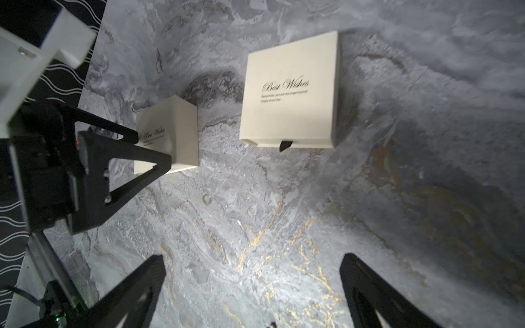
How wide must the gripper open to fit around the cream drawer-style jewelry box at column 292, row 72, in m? 0.08
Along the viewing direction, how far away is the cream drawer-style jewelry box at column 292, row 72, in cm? 15
